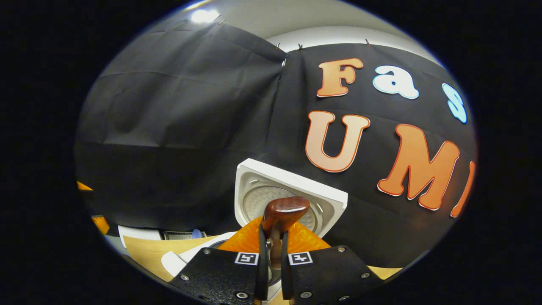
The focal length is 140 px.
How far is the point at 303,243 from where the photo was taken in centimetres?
8.2

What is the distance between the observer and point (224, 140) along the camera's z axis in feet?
2.64

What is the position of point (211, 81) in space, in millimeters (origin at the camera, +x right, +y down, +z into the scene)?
(-365, -496, 639)

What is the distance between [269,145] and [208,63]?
29.93 inches

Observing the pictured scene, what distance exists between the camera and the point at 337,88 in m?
0.56

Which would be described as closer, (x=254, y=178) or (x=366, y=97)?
(x=254, y=178)

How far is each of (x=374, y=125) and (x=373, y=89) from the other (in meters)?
0.20

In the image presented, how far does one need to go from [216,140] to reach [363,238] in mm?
989

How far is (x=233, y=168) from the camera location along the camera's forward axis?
893mm

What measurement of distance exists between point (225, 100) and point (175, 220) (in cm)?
103.8

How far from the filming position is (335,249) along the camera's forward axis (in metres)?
0.06

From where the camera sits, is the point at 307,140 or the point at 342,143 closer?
the point at 342,143

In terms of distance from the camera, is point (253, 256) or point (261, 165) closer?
point (253, 256)

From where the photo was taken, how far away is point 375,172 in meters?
0.42

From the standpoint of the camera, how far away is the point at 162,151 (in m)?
0.59

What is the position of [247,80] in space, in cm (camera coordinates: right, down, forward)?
(-16.0, -55.8, 76.0)

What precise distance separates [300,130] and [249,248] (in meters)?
0.73

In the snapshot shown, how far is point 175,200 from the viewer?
2.284 feet

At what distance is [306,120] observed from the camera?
0.71 m

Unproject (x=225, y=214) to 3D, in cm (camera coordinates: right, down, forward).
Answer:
(-38.0, 54.5, 96.2)

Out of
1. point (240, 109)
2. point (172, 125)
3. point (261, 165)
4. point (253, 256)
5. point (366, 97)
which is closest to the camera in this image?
point (253, 256)

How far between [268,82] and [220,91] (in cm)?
36.3

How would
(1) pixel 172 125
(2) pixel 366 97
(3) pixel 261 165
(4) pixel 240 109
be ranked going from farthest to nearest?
(4) pixel 240 109, (1) pixel 172 125, (2) pixel 366 97, (3) pixel 261 165
